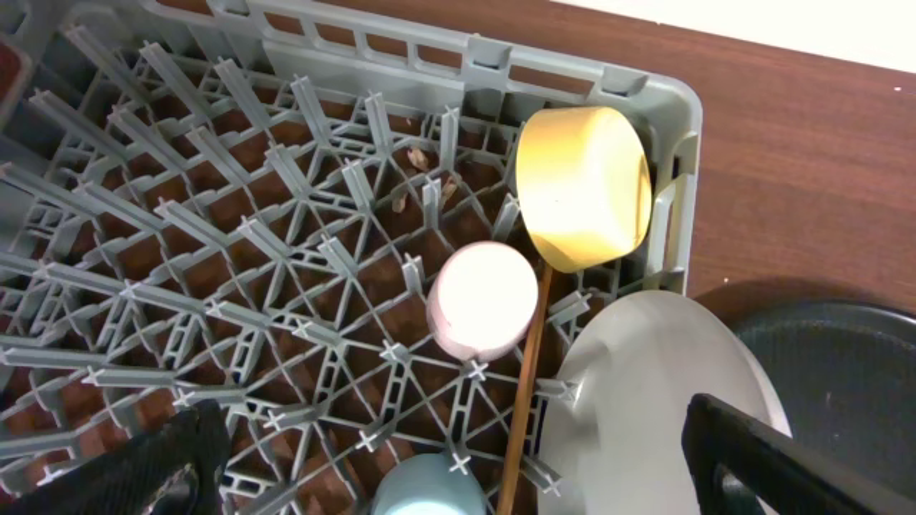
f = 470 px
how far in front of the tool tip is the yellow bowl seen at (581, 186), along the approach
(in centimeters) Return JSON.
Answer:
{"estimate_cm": 20.2}
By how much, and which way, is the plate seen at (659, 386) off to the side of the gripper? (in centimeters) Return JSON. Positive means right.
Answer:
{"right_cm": 11.3}
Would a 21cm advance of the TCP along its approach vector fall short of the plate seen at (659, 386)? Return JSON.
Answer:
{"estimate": false}
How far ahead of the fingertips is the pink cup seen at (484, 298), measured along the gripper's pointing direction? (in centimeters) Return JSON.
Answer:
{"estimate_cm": 16.1}
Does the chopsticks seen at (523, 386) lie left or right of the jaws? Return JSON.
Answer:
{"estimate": "right"}
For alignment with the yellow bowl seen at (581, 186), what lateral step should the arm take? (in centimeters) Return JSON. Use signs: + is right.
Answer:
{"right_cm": 7.5}
